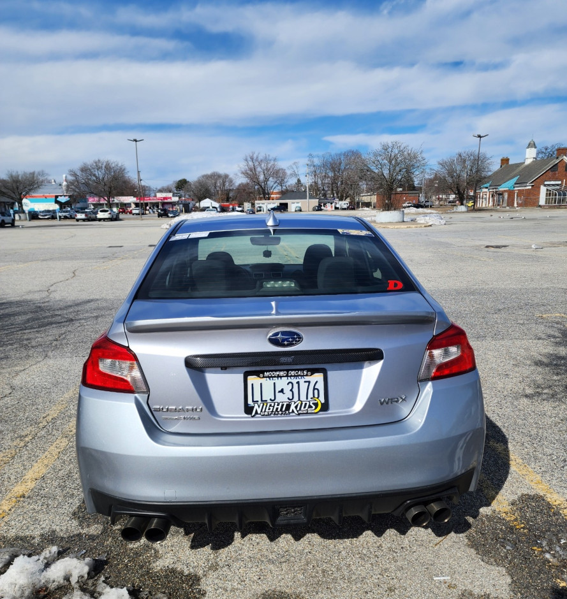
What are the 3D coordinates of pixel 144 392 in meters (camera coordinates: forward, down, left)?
(2.16, 0.39, 0.58)

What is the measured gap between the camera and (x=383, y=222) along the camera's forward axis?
133ft

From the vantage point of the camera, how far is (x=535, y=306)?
311 inches

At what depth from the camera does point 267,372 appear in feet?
7.07

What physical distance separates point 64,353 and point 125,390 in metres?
4.10

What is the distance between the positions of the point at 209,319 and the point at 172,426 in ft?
1.54

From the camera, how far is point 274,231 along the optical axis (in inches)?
129

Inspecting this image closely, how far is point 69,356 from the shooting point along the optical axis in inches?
225

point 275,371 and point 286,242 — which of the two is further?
point 286,242

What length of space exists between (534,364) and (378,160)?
45807mm

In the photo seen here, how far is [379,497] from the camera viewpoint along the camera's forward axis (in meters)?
2.15

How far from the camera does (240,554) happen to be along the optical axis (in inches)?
99.1

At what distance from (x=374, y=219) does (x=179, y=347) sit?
4472 centimetres

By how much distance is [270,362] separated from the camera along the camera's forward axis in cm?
214

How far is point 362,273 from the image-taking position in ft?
9.55

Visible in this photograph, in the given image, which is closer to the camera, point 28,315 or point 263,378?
point 263,378

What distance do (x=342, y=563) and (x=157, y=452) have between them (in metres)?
1.07

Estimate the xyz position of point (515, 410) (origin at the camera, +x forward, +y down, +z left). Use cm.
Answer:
(409, 88, -184)

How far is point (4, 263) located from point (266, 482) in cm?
1630

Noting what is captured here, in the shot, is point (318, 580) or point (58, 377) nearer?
point (318, 580)

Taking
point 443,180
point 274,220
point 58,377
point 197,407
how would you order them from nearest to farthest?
point 197,407
point 274,220
point 58,377
point 443,180

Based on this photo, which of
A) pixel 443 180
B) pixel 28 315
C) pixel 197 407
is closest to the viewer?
pixel 197 407

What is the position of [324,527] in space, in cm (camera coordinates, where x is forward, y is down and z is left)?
(271, 120, -22)
